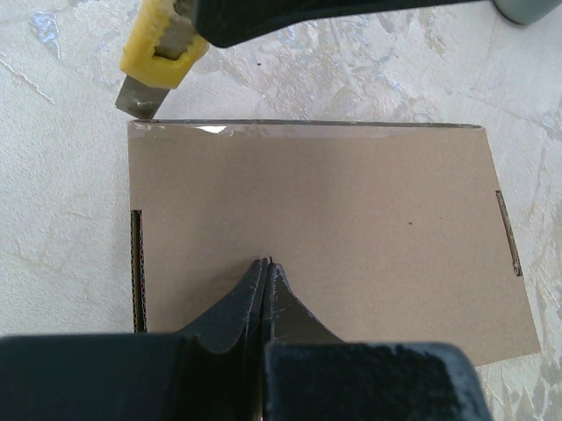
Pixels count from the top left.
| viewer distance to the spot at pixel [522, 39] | 287 millimetres |
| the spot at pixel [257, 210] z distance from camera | 160 millimetres |
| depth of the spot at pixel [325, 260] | 164 millimetres |
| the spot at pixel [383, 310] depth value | 167 millimetres |
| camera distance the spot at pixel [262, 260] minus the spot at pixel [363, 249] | -29 millimetres |
